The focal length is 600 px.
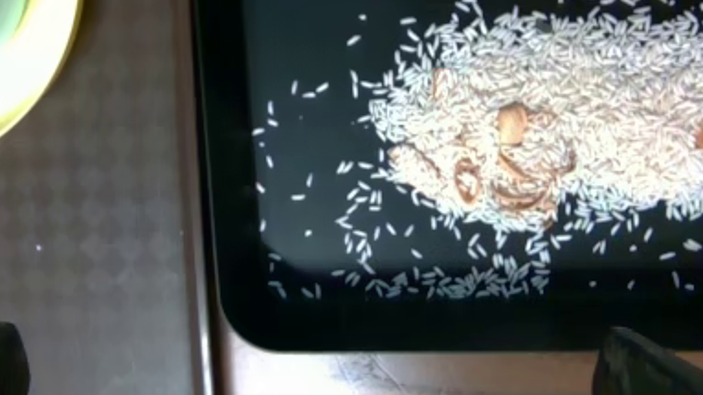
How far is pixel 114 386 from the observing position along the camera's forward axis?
303 millimetres

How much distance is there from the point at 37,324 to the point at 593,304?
273mm

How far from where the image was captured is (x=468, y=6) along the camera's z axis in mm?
262

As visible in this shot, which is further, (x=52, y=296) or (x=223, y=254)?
(x=52, y=296)

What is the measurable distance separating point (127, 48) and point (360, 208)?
13.5 centimetres

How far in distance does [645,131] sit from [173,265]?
0.224m

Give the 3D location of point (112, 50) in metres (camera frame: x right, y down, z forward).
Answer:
(-0.115, -0.071, 0.275)

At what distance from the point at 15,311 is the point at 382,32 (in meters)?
0.235

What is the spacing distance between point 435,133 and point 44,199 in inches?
7.72

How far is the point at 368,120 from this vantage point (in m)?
0.273

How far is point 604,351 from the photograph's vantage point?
97mm

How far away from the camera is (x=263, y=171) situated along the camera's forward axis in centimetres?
28.1

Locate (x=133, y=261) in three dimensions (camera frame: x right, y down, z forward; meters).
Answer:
(-0.109, 0.032, 0.292)

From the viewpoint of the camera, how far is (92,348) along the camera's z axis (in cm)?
30.1

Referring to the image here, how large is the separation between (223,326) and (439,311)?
4.15 inches

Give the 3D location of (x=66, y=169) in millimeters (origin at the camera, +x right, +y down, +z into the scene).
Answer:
(-142, -14, 287)

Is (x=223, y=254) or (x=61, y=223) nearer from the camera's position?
(x=223, y=254)

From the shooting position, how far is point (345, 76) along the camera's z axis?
0.888 ft

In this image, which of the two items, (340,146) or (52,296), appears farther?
(52,296)

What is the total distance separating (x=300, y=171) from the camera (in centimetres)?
28.0

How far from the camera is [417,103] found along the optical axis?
270 mm
